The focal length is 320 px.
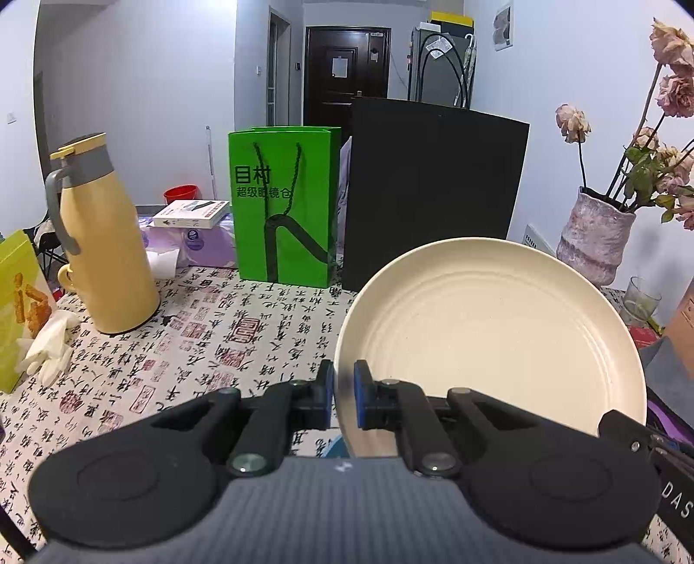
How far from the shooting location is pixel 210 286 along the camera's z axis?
23.27 inches

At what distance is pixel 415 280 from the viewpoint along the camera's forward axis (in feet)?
0.702

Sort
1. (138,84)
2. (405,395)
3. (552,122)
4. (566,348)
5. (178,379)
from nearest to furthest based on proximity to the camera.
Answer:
1. (405,395)
2. (566,348)
3. (178,379)
4. (552,122)
5. (138,84)

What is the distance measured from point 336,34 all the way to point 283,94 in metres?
1.307

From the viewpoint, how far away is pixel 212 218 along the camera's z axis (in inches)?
22.36

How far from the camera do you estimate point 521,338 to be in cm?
19.9

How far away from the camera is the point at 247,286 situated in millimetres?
593

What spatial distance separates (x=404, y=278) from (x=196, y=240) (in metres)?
0.528

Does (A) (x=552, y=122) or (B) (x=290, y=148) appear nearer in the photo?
(B) (x=290, y=148)

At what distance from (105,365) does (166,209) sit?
0.345m

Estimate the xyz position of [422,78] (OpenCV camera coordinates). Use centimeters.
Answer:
(73.1, -196.5, 252.5)

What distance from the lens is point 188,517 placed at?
0.129 feet

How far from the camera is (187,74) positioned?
220.9cm

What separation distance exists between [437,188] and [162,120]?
121.29 inches

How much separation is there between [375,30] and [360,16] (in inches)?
12.07

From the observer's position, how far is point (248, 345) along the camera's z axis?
46.5cm

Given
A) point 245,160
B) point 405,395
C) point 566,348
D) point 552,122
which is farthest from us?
point 552,122

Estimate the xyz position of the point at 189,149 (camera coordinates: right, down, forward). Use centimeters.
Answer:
(-145.5, -130.3, 260.1)

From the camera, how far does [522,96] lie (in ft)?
4.879

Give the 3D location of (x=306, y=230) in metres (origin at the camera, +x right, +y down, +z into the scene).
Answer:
(-0.065, -0.098, 0.546)

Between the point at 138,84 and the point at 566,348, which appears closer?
the point at 566,348

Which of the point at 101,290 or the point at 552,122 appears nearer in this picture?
the point at 101,290

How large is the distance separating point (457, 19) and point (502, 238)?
3179 millimetres
